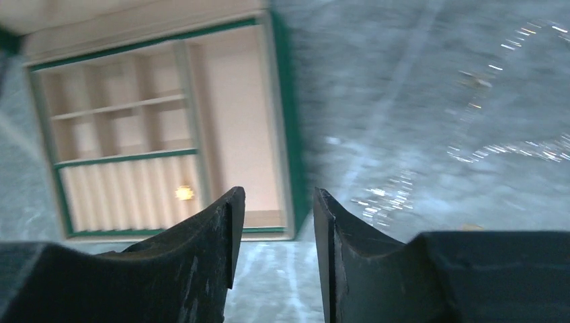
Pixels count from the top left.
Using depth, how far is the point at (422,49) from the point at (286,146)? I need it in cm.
13.6
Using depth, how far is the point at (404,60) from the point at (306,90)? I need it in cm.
8.4
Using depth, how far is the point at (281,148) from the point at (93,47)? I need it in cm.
17.7
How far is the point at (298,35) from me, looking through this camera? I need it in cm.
25.4
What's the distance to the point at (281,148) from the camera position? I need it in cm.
21.2
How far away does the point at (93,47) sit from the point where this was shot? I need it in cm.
23.5
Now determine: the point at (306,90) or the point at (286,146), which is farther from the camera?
point at (306,90)
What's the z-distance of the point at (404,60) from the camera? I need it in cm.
23.8
